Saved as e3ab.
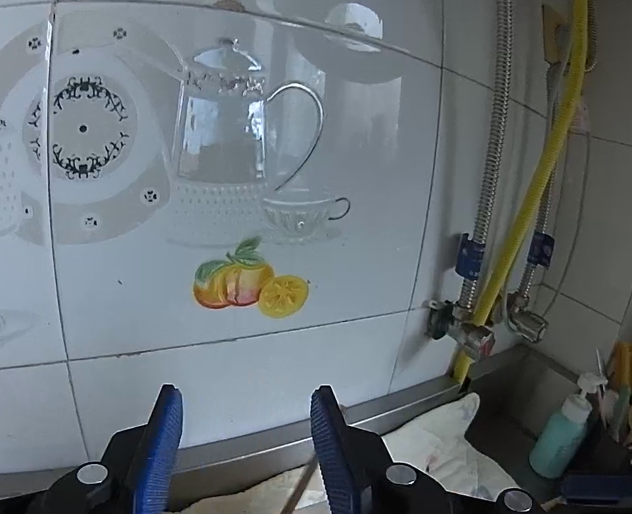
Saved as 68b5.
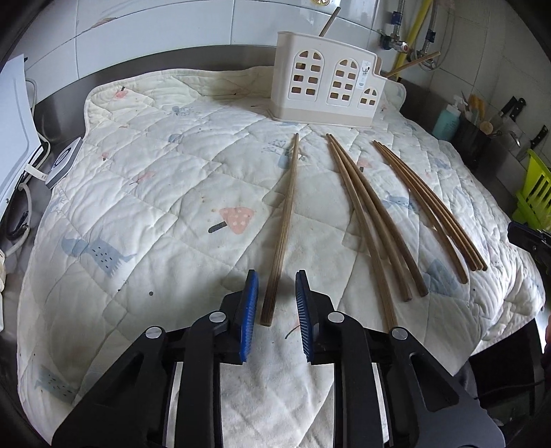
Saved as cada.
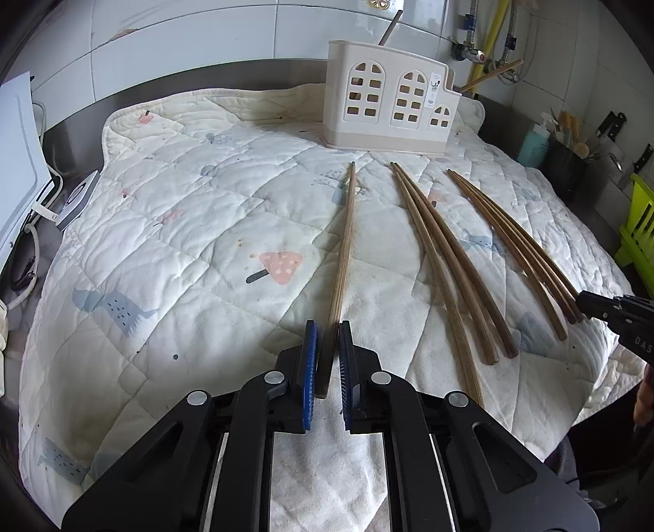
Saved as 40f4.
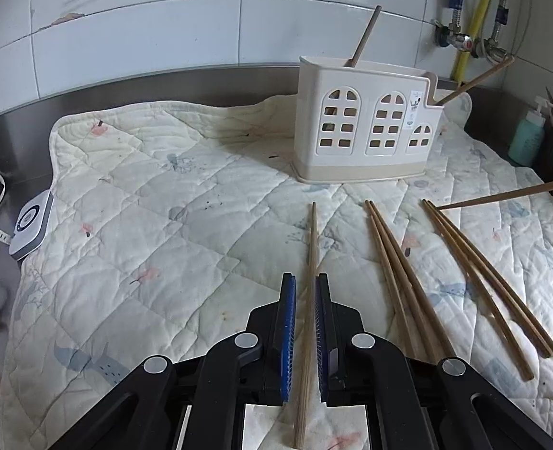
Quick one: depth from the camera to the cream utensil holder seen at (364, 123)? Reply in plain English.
It's roughly 31.1 centimetres from the lens.
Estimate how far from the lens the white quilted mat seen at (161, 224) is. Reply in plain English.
It's roughly 28.7 centimetres from the lens.
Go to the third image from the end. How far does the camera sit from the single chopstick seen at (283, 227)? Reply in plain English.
Maybe 16.0 centimetres.
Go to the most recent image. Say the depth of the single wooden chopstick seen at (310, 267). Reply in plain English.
It's about 25.2 centimetres away.
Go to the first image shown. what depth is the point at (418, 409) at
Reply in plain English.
45.7 centimetres, roughly.
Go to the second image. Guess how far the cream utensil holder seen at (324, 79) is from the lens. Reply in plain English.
25.5 centimetres, roughly.
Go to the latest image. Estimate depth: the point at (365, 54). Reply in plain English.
It's roughly 42.8 centimetres from the lens.
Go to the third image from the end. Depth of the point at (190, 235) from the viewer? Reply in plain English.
Roughly 14.6 centimetres.
